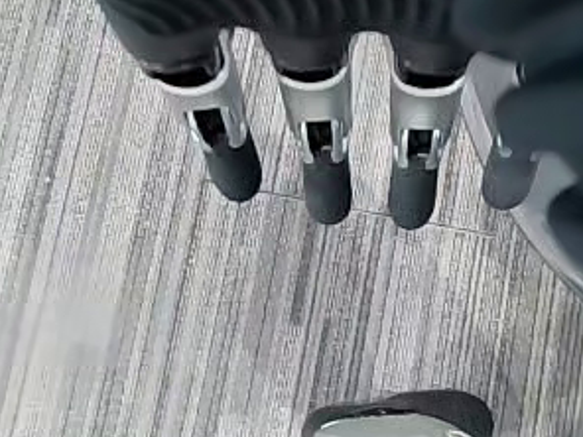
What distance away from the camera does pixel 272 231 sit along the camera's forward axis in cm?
59.2

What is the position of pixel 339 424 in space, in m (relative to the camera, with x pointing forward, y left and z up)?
(0.351, -0.028, -0.121)

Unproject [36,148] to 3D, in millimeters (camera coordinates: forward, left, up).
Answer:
(629, 230, 60)

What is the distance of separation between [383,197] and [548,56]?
0.531 meters

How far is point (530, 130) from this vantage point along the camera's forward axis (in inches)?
2.78

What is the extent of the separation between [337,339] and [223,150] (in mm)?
408

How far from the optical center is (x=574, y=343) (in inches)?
21.49

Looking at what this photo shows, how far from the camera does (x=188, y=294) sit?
0.585 m

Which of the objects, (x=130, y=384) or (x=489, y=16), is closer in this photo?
(x=489, y=16)

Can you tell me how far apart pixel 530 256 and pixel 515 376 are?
11.6 cm

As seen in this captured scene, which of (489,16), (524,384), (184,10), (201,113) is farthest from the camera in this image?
(524,384)

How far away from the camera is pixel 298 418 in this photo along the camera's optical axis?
1.810 ft

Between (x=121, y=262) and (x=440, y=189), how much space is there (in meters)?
0.304

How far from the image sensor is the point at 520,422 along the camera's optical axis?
0.534 metres

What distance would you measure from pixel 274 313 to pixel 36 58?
329 millimetres

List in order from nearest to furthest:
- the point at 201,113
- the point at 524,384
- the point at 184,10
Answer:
the point at 184,10 < the point at 201,113 < the point at 524,384

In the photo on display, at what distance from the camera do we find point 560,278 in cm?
56.1

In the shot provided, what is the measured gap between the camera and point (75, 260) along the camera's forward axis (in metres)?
0.600

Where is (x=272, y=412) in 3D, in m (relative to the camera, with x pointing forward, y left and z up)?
(0.555, 0.018, -0.177)

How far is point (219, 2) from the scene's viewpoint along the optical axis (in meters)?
0.095

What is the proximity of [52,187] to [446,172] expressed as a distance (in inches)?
14.40

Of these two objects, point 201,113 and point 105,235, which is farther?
point 105,235

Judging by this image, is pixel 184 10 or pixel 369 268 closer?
pixel 184 10
